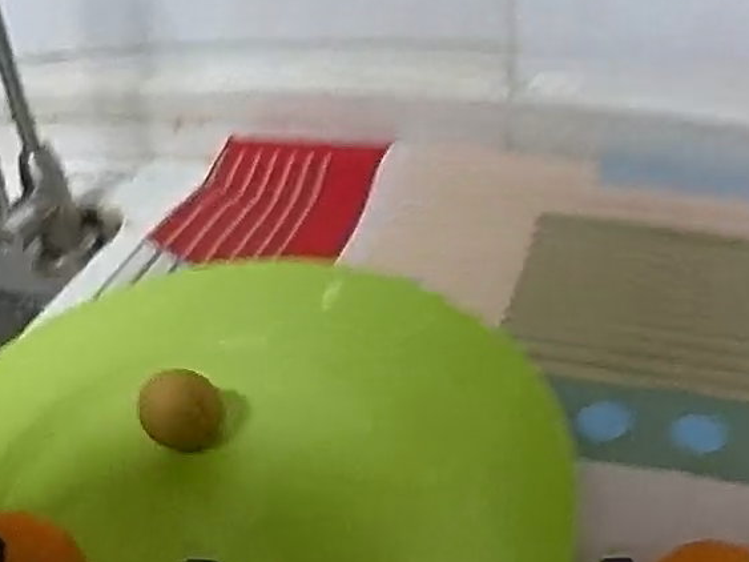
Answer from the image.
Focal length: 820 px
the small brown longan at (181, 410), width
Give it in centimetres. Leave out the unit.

2.8

